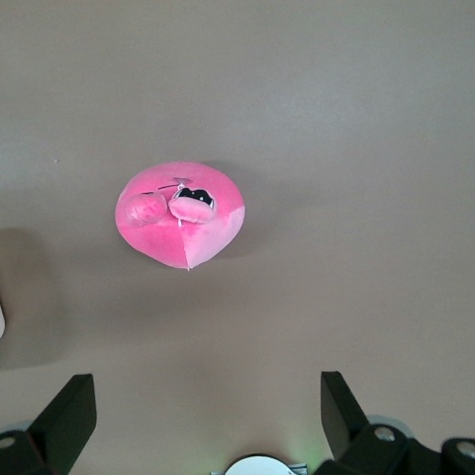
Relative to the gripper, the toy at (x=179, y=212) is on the left.
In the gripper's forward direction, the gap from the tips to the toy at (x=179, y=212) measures 0.309 metres.
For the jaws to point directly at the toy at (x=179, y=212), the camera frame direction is up.
